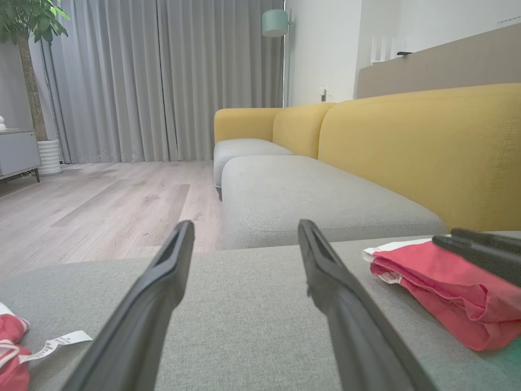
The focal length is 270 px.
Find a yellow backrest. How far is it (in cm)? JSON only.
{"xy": [479, 150], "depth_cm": 63.8}
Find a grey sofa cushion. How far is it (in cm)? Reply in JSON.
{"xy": [281, 189], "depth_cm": 84.2}
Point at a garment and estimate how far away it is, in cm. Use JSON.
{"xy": [486, 310], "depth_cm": 21.9}
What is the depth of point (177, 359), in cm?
23.5
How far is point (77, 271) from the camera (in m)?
0.39
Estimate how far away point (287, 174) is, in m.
1.03
